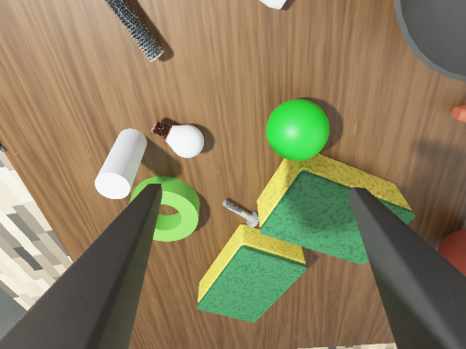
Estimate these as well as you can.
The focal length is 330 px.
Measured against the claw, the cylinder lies left.
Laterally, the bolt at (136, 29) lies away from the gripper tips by 68 mm left.
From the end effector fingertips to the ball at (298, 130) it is 89 mm.
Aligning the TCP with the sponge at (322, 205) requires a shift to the right.
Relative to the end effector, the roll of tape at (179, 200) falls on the left.
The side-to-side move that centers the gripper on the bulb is 47 mm left.
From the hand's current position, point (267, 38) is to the right.
